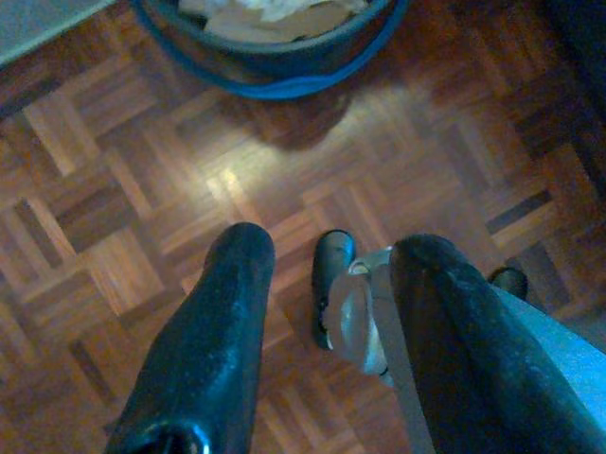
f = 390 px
In camera coordinates, the surface at [460, 43] has a depth of 595 millimetres.
The depth of the surface at [107, 124] is 606 millimetres.
The image puts the surface at [484, 205] at a depth of 617 millimetres.
